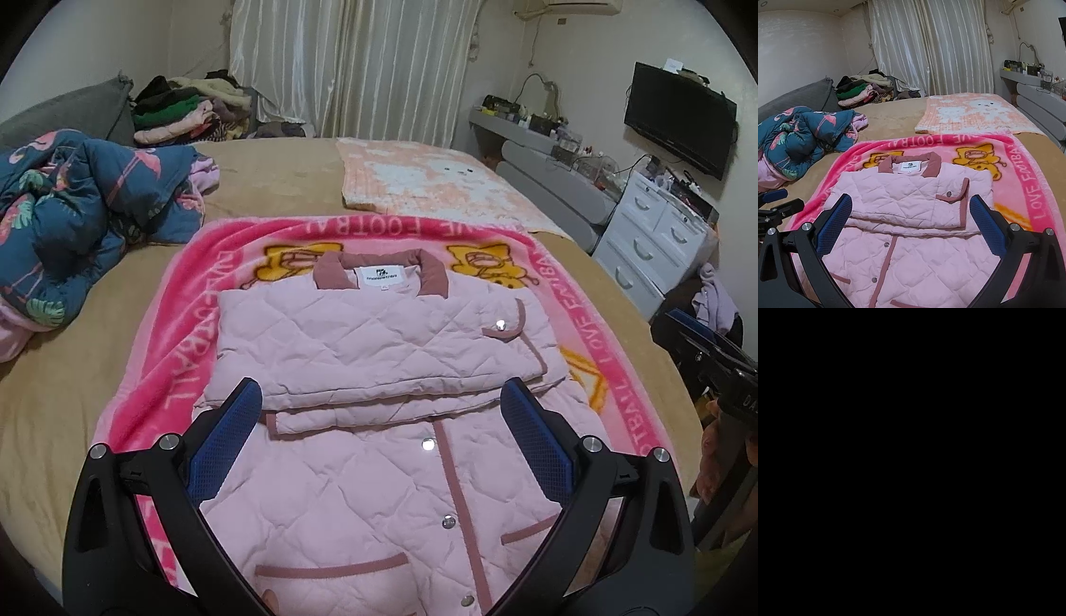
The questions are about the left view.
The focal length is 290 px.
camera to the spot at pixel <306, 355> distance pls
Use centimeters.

32.8 cm.

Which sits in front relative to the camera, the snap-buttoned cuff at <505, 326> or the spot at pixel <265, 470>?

The spot at pixel <265, 470>.

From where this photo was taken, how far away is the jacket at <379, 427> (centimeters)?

31.7 cm.

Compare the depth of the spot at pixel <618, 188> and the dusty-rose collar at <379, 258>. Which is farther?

The spot at pixel <618, 188>.

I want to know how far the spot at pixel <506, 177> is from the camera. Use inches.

79.7 in.

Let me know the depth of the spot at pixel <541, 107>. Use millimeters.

1902 mm.

